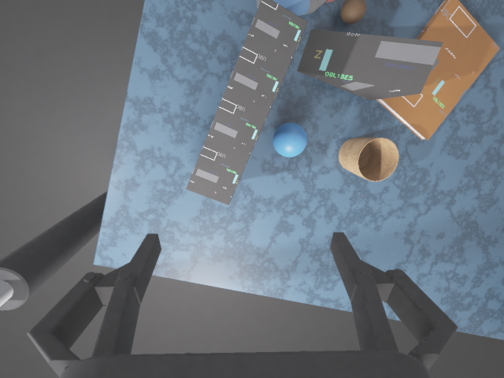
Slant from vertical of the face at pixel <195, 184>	90 degrees
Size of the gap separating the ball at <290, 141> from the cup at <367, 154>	8.0 centimetres
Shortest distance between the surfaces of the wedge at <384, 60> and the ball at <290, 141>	8.9 centimetres
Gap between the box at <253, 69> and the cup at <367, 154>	17.8 centimetres
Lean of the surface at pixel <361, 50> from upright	50 degrees
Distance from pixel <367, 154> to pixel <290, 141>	18.8 centimetres
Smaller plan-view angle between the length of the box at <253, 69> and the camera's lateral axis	66 degrees
